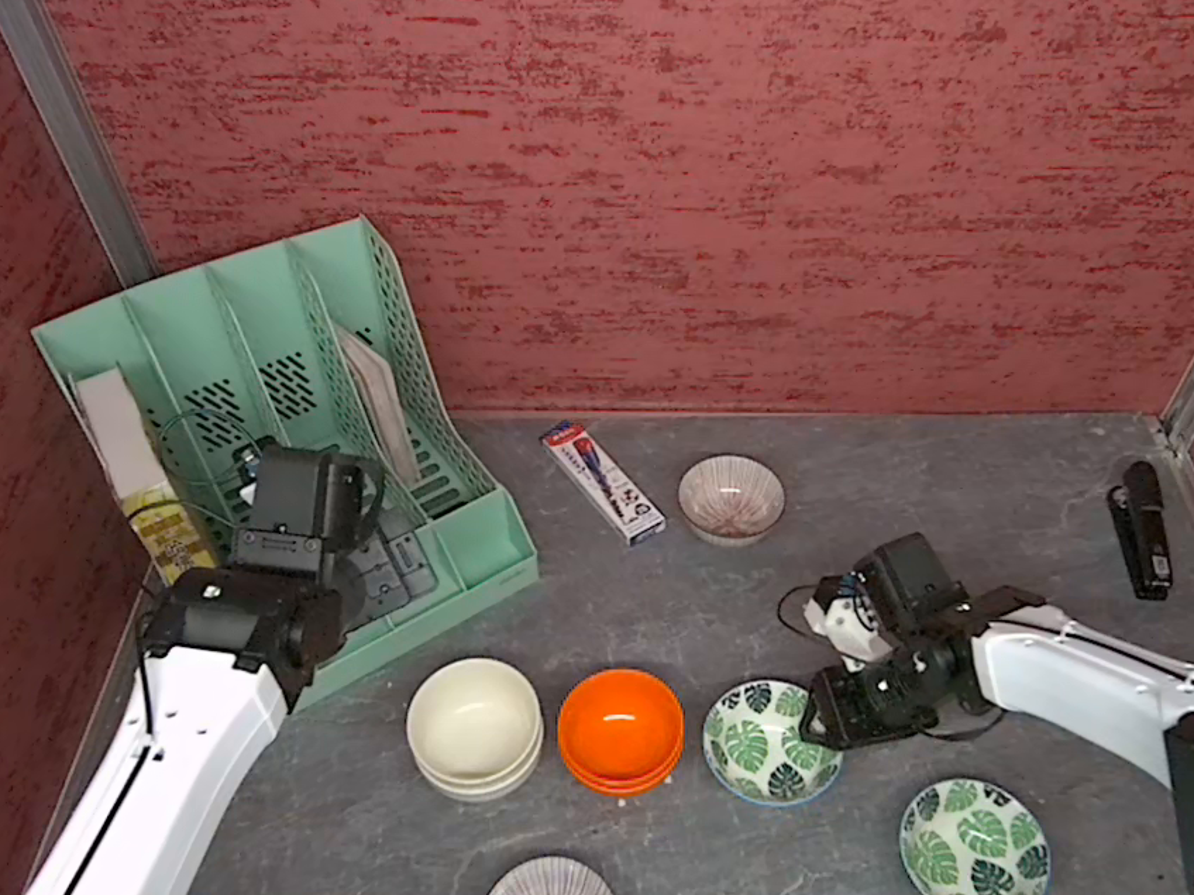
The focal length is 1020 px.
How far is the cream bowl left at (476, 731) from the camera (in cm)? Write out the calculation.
Opposite edges: (476, 654), (476, 808)
True span ~ 13.1 cm
Apparent span = 808 - 654 = 154 px
Depth = focal length * true span / apparent span = 1020 * 13.1 / 154 = 86.8 cm
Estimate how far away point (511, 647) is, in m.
1.034
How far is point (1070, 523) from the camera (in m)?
1.137
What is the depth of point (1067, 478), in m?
1.183
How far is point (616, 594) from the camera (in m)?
1.076
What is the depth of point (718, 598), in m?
1.074
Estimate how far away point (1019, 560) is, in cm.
111.3
